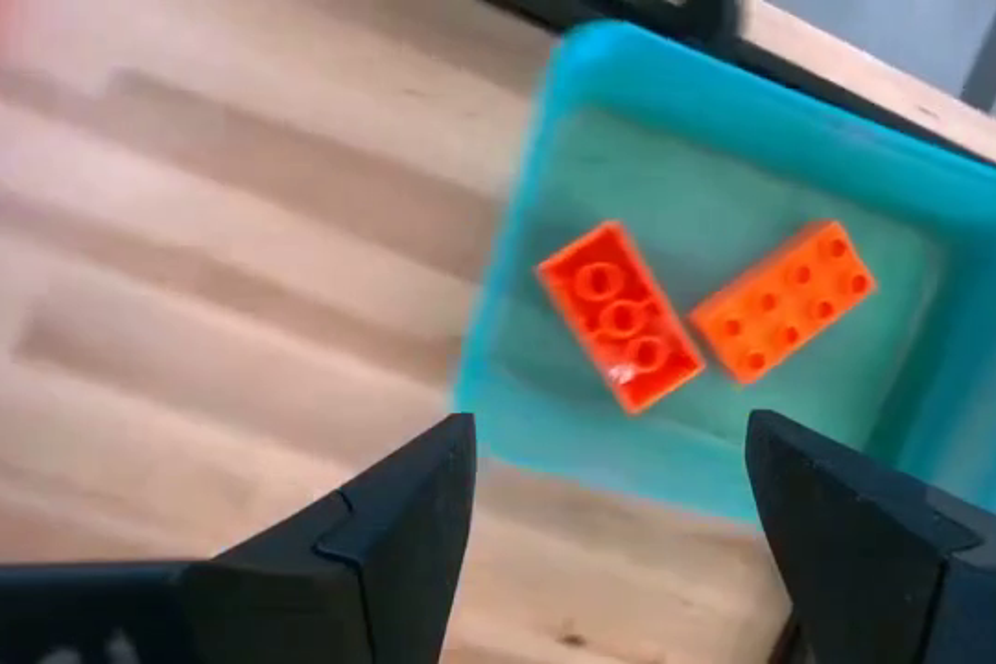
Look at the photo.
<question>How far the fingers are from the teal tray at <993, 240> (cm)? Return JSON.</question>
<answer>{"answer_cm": 19.4}</answer>
